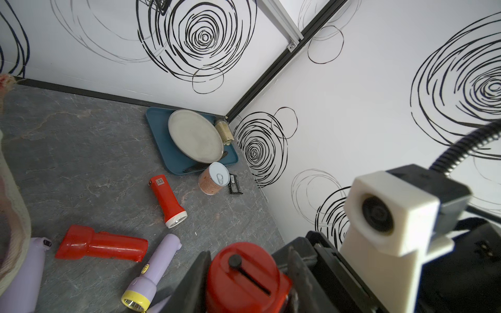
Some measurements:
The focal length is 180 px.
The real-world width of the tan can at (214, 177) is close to 9.5 centimetres.
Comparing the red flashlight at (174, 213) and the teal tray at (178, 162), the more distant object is the teal tray.
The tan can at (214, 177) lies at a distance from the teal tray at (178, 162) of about 11.5 centimetres.
